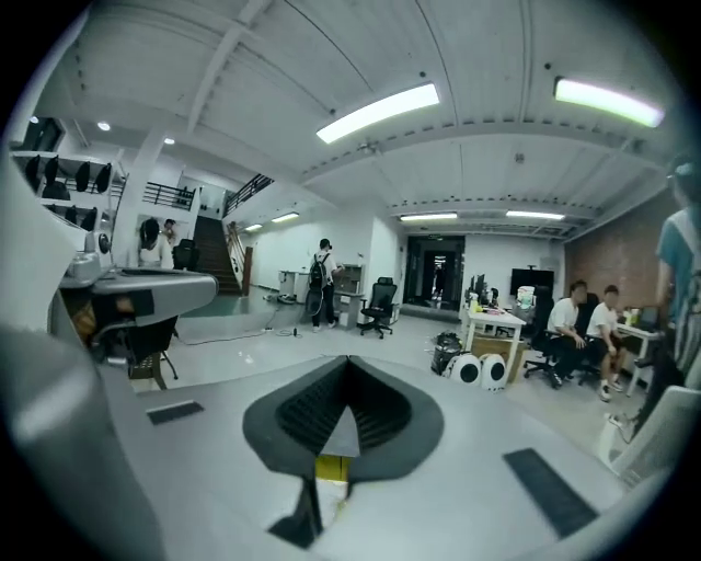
sensor-to-pixel (323, 174) distance = 2.40 metres
which farther pixel (297, 207) or pixel (324, 297) = pixel (297, 207)
d(pixel (386, 286), pixel (246, 302)) = 2.80 metres
closest between pixel (336, 283) and pixel (440, 302) = pixel (336, 283)
depth to pixel (246, 302) = 2.94 metres
est. distance pixel (323, 174) to pixel (297, 207) = 2.22 metres
pixel (386, 286) depth from viewpoint = 3.25 metres
pixel (440, 302) ↔ pixel (336, 283) distance = 3.08 metres
